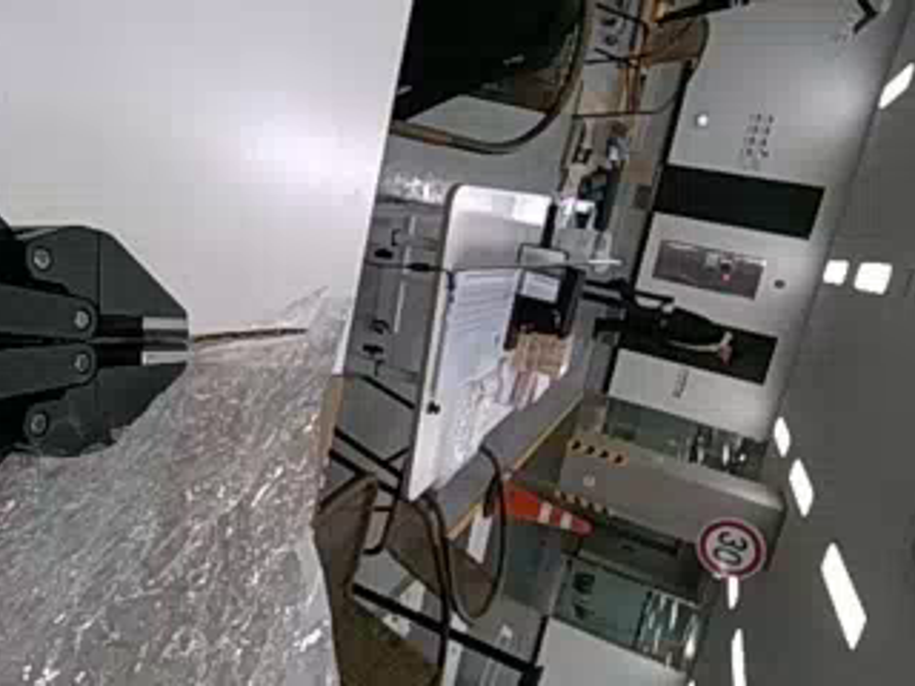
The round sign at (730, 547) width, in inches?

About 17 in.

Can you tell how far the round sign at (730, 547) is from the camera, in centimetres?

About 446 cm.

